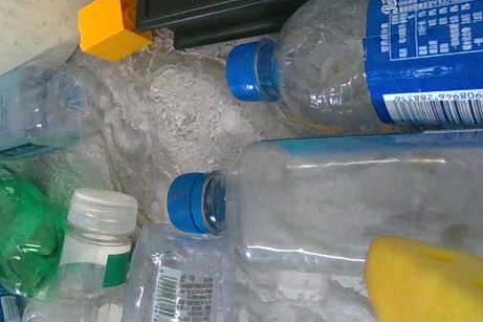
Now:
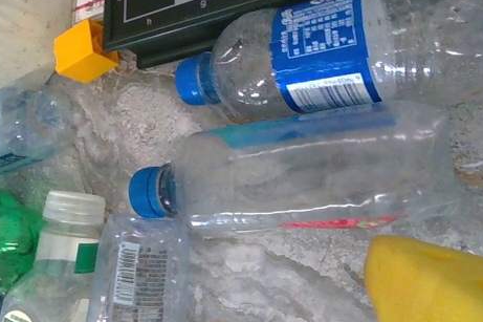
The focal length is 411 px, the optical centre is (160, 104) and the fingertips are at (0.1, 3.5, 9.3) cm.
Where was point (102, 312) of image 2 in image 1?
out of view
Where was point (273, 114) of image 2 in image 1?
[355, 125]
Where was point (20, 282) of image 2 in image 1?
[43, 288]
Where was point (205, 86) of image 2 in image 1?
[264, 81]
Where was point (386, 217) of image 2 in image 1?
out of view
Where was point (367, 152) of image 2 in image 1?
out of view
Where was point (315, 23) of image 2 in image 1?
[435, 15]
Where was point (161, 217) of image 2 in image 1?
[205, 234]
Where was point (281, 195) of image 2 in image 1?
[360, 229]
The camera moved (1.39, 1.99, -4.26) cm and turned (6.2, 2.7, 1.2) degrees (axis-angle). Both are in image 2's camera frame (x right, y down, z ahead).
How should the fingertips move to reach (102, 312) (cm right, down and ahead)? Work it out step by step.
Same point in image 1: out of view, so can't triangulate
Estimated depth ≈ 21.6 cm
Right of the camera = (x − centre x) × depth / focal length = (102 − 160) × 21.6 / 411 = -3.0 cm
Down from the camera = (y − centre y) × depth / focal length = (312 − 104) × 21.6 / 411 = 10.9 cm
From the fingertips = (right, down, depth) − fingertips = (-3.0, 10.9, 21.6) − (0.1, 3.5, 9.3) = (-3.1, 7.4, 12.3) cm
Between the fingers? no
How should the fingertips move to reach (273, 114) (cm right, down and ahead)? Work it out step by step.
Same point in image 1: (355, 125)
Lens distortion: small
Without the rotation = (355, 125) rotated by (-6.2, -2.7, -1.2) degrees = (335, 165)
Parallax in x = 335 − 273 = 62 px
Pixels from centre = 335 − 160 = 175 px
Depth = (focal length × move right − pixels from centre × move ahead) / parallax = (411 × 1.39 − 175 × (-4.26)) / 62 = (571.29 − (-745.5)) / 62 = 1316.79 / 62 = 21.2 cm
Right of the camera = (x − centre x) × depth / focal length = (273 − 160) × 21.2 / 411 = 5.8 cm
Down from the camera = (y − centre y) × depth / focal length = (114 − 104) × 21.2 / 411 = 0.5 cm
From the fingertips = (right, down, depth) − fingertips = (5.8, 0.5, 21.2) − (0.1, 3.5, 9.3) = (5.7, -3.0, 11.9) cm
Between the fingers? no
